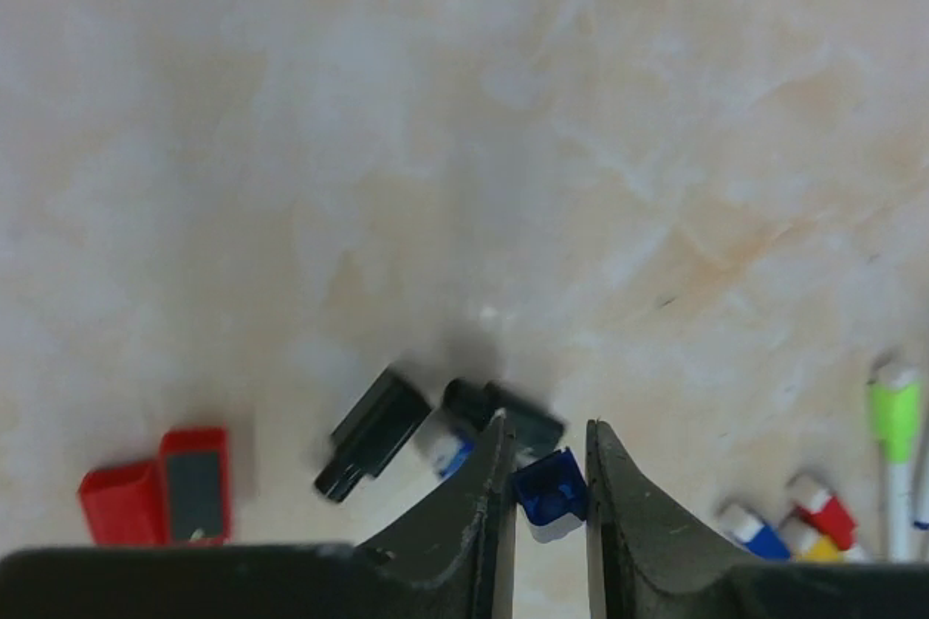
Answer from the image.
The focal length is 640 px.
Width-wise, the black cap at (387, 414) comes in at 0.016m.
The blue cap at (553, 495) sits 0.143m from the camera.
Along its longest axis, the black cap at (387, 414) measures 0.034m.
